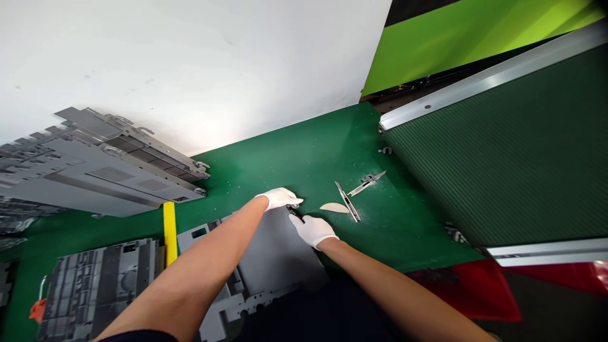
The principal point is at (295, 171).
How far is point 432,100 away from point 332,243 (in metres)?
0.527

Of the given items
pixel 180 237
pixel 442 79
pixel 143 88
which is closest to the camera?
pixel 143 88

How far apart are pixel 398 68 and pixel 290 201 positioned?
804 millimetres

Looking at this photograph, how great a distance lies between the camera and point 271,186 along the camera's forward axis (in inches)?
21.91

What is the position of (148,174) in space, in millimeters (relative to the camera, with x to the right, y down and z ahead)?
(-420, 11, 432)

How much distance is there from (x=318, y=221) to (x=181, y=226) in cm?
54.2

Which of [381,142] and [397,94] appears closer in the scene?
[381,142]

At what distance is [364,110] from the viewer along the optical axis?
0.594m

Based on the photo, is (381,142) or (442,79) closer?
(381,142)

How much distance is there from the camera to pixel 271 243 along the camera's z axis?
45.0 cm

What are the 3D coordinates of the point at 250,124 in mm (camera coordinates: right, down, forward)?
(-171, -240, 579)

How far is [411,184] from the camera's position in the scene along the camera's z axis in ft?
1.565

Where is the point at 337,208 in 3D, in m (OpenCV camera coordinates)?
(0.137, 0.154, 0.483)

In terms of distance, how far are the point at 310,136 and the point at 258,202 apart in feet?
1.298

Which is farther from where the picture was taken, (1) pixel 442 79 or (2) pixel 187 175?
(1) pixel 442 79

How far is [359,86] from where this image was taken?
51.9 cm

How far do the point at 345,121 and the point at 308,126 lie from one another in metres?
0.148

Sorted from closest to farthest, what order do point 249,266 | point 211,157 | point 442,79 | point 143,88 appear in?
point 143,88 < point 249,266 < point 211,157 < point 442,79

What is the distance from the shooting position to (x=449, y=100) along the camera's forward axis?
361 mm

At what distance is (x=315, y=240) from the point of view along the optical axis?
37.3 centimetres

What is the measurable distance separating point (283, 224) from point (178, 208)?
460 millimetres

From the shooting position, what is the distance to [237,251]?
25.8 cm

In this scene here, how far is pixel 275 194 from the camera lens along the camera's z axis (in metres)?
0.407
